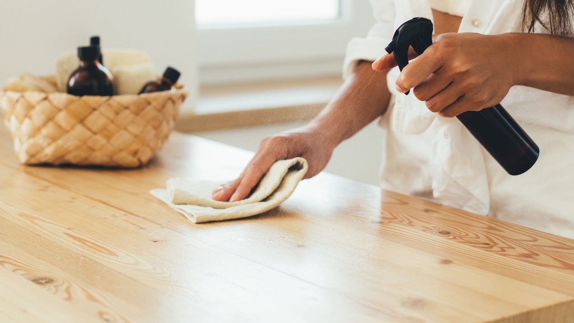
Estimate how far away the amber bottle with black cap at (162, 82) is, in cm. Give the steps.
Edges: (141, 93), (174, 68)
Actual size ~ 6.5 cm
Apparent size = sqrt((174 - 141)**2 + (93 - 68)**2) = 41 px
Focal length ~ 840 px
Depth = focal length * actual size / apparent size = 840 * 6.5 / 41 = 133.2 cm
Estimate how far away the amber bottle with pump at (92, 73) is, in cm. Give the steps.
Edges: (90, 45), (90, 95)
Actual size ~ 7.4 cm
Apparent size = 95 - 45 = 50 px
Depth = focal length * actual size / apparent size = 840 * 7.4 / 50 = 124.3 cm
